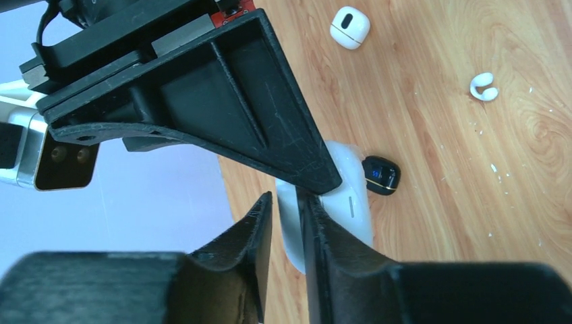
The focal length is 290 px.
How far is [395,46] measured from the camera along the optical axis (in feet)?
1.160

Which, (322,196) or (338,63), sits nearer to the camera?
(322,196)

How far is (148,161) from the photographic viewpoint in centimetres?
55.7

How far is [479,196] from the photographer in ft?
1.004

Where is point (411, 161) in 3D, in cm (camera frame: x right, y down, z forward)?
(14.6, -0.4, 35.3)

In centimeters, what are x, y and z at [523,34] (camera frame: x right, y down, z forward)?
(21.6, -12.2, 26.8)

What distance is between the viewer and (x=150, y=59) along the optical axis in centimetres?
12.0

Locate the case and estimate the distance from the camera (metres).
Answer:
(349, 27), 0.369 metres

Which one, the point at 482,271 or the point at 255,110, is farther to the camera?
the point at 255,110

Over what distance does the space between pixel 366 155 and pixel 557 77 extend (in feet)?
0.669

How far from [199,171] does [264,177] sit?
16.4 cm

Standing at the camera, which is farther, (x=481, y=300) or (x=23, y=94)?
(x=23, y=94)

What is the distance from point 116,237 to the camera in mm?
485

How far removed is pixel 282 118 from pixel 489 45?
27.6cm

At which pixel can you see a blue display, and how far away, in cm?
(381,175), 36.1 cm

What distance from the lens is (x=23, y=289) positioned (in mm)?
33

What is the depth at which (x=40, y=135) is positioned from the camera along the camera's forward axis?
0.147m

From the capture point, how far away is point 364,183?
5.71 inches

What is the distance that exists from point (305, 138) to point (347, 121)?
29.7 cm
